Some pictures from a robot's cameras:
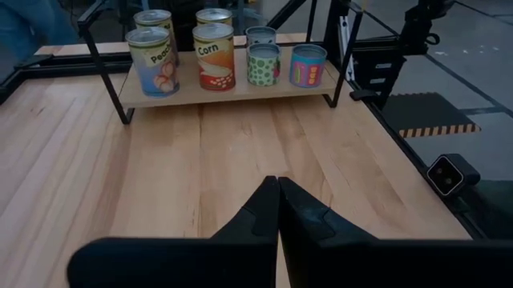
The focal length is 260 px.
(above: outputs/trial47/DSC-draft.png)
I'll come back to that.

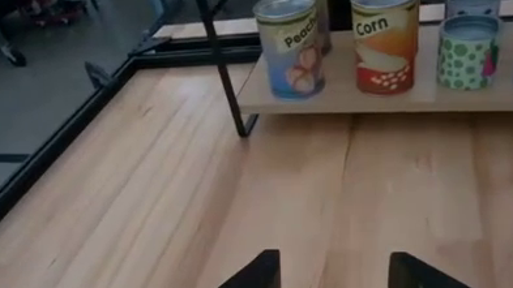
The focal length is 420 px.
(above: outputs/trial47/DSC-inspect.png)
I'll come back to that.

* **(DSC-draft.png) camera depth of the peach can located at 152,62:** 16.6 in
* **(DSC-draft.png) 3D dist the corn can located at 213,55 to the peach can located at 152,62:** 3.9 in
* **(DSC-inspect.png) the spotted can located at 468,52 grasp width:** 2.3 in
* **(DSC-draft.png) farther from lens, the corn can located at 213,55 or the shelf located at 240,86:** the shelf
